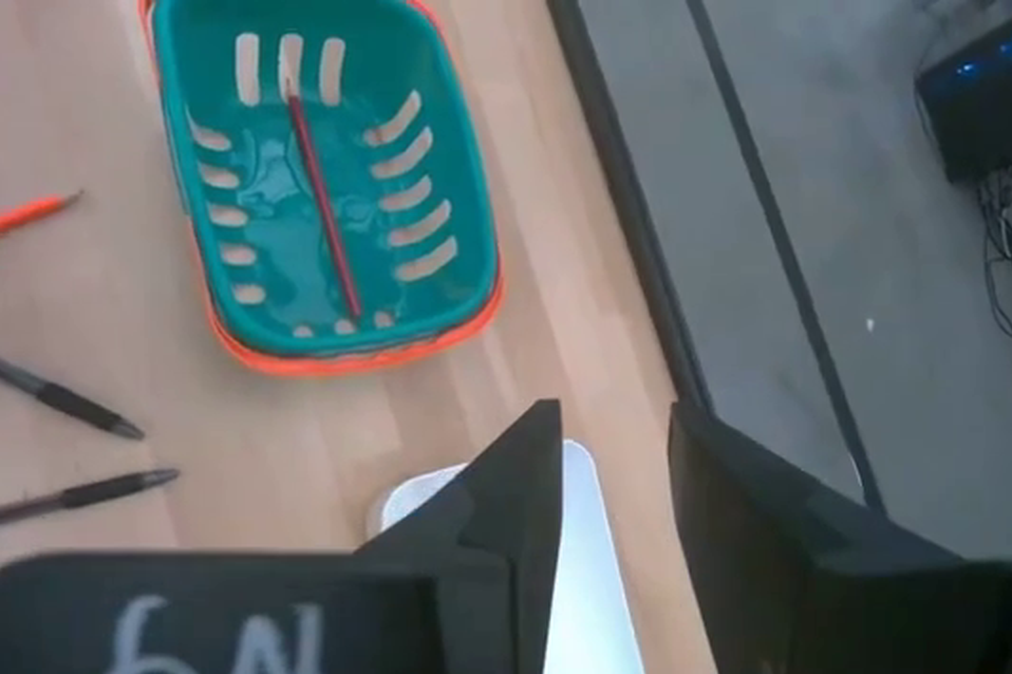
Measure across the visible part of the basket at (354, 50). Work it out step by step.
Actual size ≈ 16.4 cm
Opposite edges: (182, 199), (476, 140)
Apparent size = sqrt((476 - 182)^2 + (199 - 140)^2) = 300 px
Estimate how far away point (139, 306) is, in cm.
36.7
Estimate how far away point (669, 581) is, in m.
0.504
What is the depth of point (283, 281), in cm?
40.9
